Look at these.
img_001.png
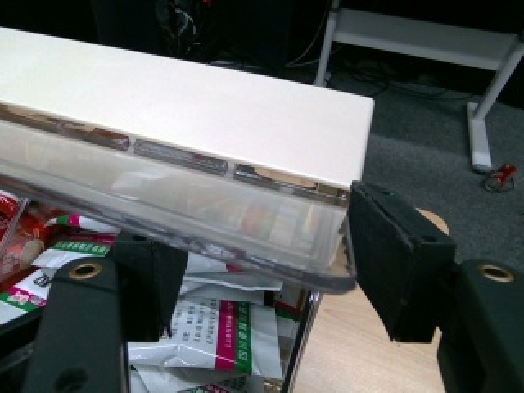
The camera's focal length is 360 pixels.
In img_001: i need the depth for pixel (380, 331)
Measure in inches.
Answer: 14 inches
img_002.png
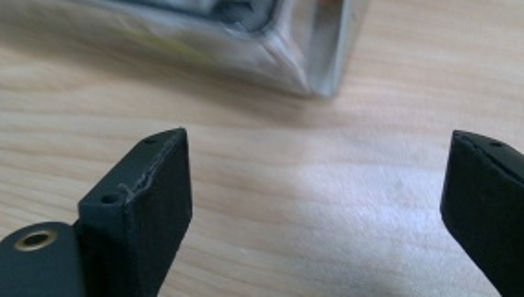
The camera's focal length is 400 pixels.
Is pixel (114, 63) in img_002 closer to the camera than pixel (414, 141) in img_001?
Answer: yes
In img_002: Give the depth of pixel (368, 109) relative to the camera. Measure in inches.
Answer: 6 inches
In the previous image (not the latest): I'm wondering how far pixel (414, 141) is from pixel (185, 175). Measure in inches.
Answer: 64 inches
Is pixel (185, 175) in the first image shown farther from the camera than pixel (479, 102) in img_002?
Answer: no
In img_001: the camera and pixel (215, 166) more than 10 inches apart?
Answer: no
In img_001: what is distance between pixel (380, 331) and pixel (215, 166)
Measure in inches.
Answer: 12 inches
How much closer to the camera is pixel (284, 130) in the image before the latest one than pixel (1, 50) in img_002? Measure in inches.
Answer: 2 inches
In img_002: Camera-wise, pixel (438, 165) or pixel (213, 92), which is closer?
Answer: pixel (438, 165)
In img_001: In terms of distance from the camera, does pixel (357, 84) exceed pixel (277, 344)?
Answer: yes
